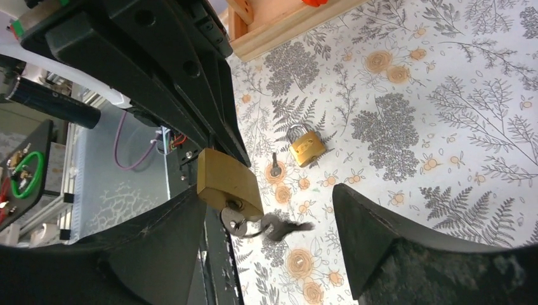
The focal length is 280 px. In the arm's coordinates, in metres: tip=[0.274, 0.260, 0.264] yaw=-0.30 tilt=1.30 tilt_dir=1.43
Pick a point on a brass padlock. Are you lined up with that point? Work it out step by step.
Brass padlock: at (307, 149)
Going straight down, the gripper lands at: (371, 233)
Gap right in the picture ≈ -0.075 m
Gap up in the picture ≈ 0.128 m
Picture right, in the arm's axes = (cos(yaw), sin(yaw)) = (cos(-0.30), sin(-0.30)) = (0.955, -0.296)
Picture up, in the arm's axes = (-sin(yaw), cos(yaw)) = (0.296, 0.955)
Move = gap right × picture right + gap up × picture up = -0.075 × (0.955, -0.296) + 0.128 × (0.296, 0.955) = (-0.034, 0.144) m
Target = tip + move = (0.274, 0.260) + (-0.034, 0.144) = (0.240, 0.404) m
Distance to move = √((-0.034)² + 0.144²) = 0.148 m
Lined up (within 0.02 m)? 0.148 ≥ 0.02, so no
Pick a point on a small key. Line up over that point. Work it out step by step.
Small key: at (275, 171)
Going straight down, the gripper lands at: (371, 233)
Gap right in the picture ≈ -0.140 m
Gap up in the picture ≈ 0.107 m
Picture right, in the arm's axes = (cos(yaw), sin(yaw)) = (cos(-0.30), sin(-0.30)) = (0.955, -0.296)
Picture up, in the arm's axes = (-sin(yaw), cos(yaw)) = (0.296, 0.955)
Move = gap right × picture right + gap up × picture up = -0.140 × (0.955, -0.296) + 0.107 × (0.296, 0.955) = (-0.102, 0.144) m
Target = tip + move = (0.274, 0.260) + (-0.102, 0.144) = (0.172, 0.404) m
Distance to move = √((-0.102)² + 0.144²) = 0.176 m
Lined up already (within 0.02 m)? 0.176 ≥ 0.02, so no
